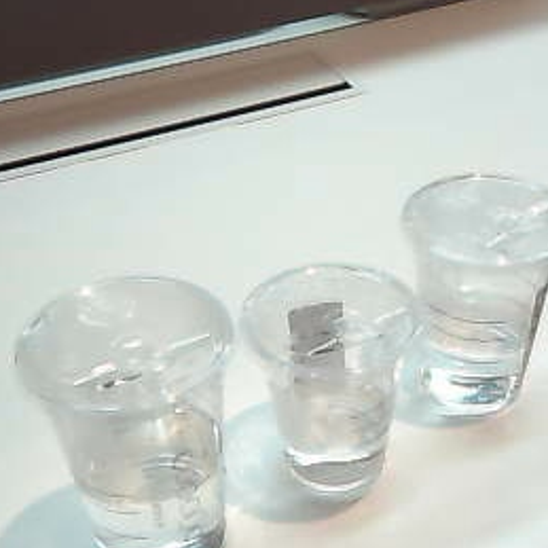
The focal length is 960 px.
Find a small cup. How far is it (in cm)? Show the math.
Position in the image: (329, 331)
Endpoints: (292, 473), (342, 265)
Size in the image = √((342 − 292)² + (473 − 265)²) = 214 px
True size ≈ 11.8 cm
Depth = focal length × true size / size in the image = 960 × 11.8 / 214 = 52.9 cm
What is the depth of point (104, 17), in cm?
93.1
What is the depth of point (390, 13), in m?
1.093
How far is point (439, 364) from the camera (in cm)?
57.5
